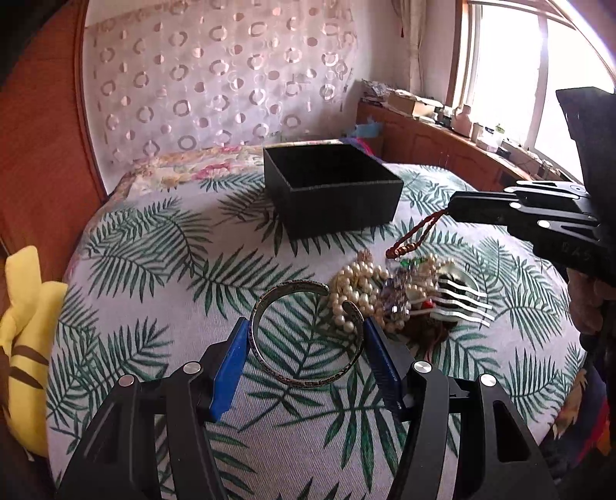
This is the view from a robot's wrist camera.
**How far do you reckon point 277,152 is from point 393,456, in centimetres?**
32.6

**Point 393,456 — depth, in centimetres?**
10.0

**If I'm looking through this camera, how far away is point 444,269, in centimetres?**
19.2

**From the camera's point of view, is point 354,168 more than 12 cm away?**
Yes

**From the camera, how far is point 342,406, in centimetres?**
12.6

